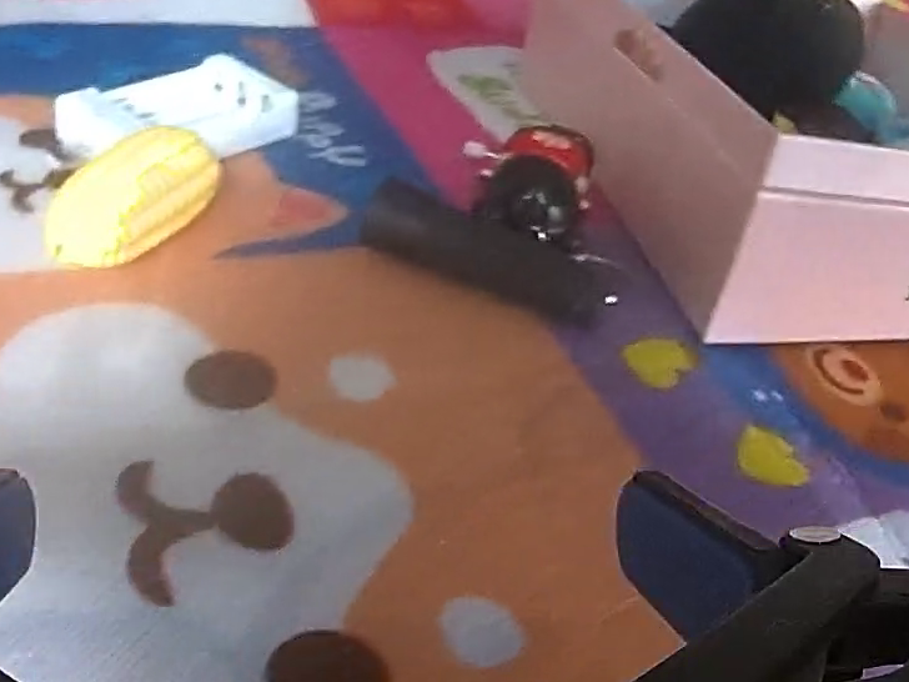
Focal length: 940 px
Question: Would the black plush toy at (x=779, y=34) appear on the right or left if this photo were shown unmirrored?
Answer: Right.

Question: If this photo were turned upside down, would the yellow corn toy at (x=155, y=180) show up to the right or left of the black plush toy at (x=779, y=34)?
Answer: Right.

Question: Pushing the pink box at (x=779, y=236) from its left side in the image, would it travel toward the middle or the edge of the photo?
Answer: The edge.

